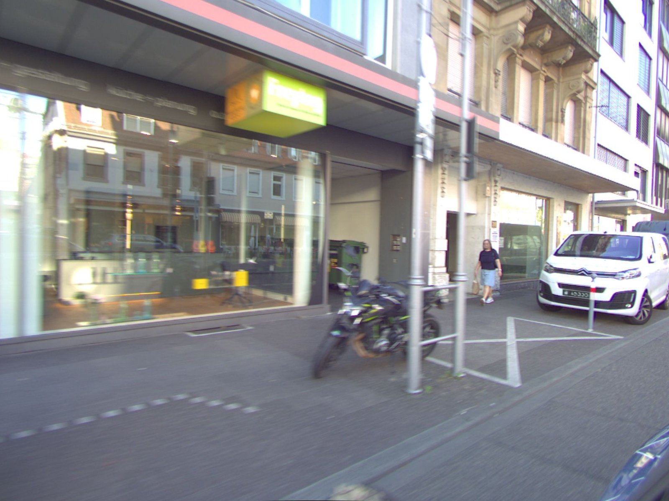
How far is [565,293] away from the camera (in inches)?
349

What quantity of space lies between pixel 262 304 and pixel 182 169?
476cm

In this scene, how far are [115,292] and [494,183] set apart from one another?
32.8 ft

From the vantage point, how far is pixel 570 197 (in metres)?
16.1

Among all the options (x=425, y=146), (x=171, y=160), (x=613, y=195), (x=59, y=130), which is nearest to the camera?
(x=425, y=146)

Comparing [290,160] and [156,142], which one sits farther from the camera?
[290,160]

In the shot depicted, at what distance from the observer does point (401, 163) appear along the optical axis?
30.4 feet

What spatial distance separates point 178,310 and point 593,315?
7.36 m

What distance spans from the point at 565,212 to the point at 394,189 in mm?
11444

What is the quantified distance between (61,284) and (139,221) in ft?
11.1

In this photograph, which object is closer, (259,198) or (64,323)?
(64,323)

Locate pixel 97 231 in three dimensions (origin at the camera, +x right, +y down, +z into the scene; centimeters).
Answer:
(-569, -42, 968)

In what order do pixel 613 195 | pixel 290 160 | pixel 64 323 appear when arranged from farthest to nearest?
1. pixel 613 195
2. pixel 290 160
3. pixel 64 323

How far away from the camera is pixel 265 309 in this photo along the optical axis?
693 cm

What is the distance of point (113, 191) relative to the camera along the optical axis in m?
9.89

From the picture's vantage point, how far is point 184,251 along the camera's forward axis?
9025mm

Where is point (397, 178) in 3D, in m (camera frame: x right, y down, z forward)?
(1.45, -1.63, 9.74)

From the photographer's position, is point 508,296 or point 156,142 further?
point 508,296

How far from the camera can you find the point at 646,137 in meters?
23.7

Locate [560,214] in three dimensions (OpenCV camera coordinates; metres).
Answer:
(8.20, -1.25, 15.46)

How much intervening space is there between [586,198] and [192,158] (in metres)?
15.6

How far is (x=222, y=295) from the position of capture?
29.4ft

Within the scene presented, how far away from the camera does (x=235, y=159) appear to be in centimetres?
922
